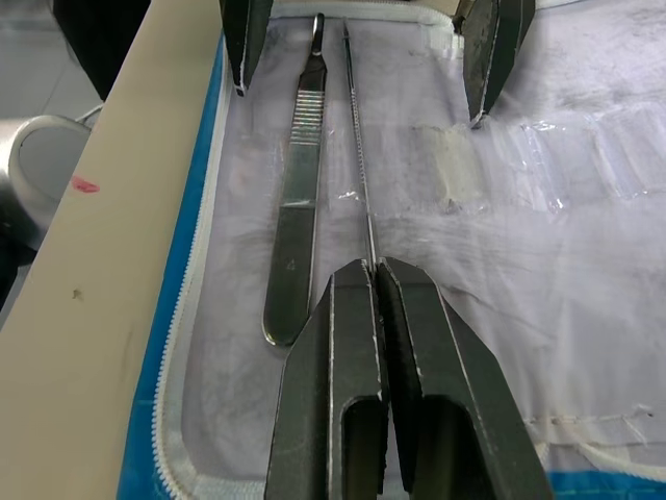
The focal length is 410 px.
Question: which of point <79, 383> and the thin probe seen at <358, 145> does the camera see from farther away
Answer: It would be the thin probe seen at <358, 145>.

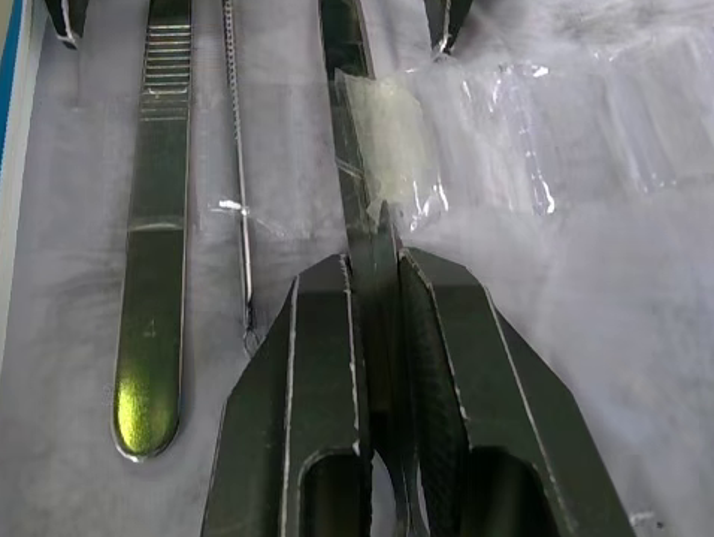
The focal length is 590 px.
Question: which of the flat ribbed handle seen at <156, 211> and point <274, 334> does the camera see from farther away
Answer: It would be the flat ribbed handle seen at <156, 211>.

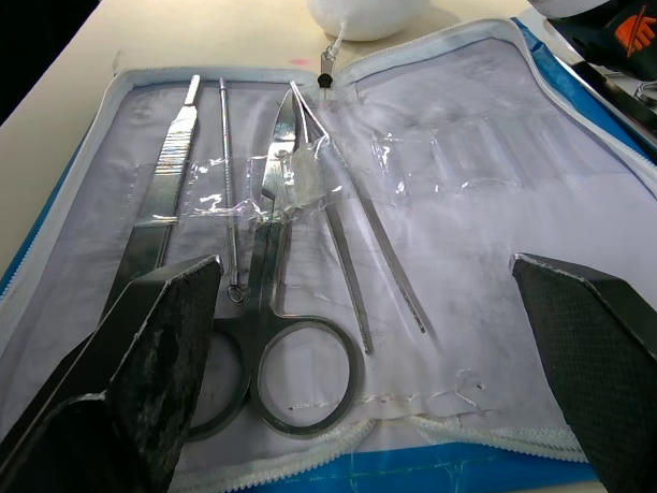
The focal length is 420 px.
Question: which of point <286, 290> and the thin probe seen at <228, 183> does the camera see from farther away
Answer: It would be the thin probe seen at <228, 183>.

